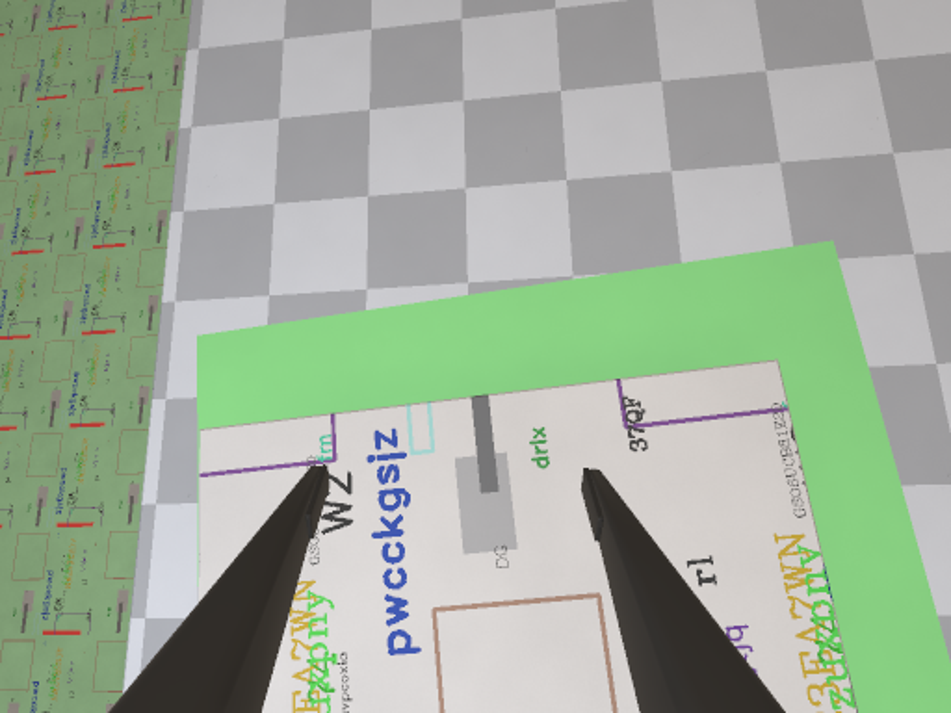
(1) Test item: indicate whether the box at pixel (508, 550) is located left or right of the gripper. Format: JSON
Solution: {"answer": "right"}
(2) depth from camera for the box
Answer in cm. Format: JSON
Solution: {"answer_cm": 20.1}
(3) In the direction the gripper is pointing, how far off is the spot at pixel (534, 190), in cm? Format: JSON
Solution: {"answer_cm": 18.7}
